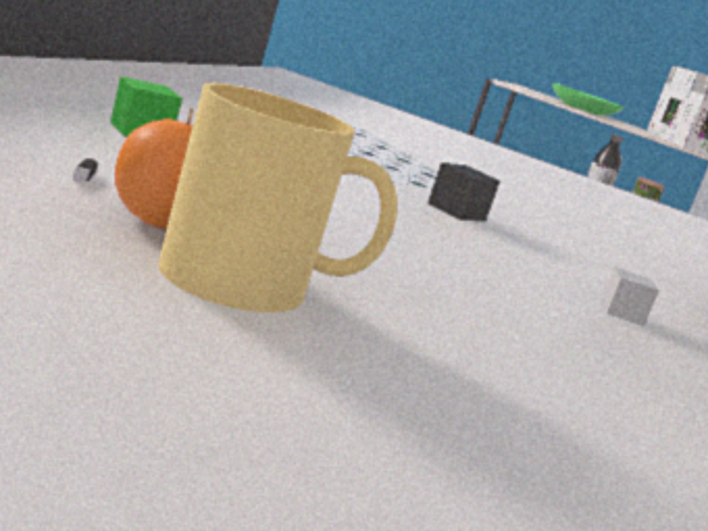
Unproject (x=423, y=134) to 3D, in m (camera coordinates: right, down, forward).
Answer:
(0.109, -0.205, 1.317)

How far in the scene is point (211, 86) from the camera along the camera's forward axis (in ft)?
1.50

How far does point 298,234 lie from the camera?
1.470ft

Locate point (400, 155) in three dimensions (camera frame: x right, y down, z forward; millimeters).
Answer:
(59, -139, 1065)

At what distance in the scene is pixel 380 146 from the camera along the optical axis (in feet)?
3.53

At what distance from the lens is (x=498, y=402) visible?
43.5 centimetres

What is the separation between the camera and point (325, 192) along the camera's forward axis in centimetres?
45.0

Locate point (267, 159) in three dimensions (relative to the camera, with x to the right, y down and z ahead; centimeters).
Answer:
(-4.3, -5.3, 42.5)

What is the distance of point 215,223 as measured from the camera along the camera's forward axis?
1.437 ft

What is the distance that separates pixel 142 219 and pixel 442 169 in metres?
0.38

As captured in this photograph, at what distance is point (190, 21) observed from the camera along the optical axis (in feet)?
4.24

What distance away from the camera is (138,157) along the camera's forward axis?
1.644 feet

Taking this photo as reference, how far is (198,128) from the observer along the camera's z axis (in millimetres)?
442

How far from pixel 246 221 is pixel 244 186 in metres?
0.02
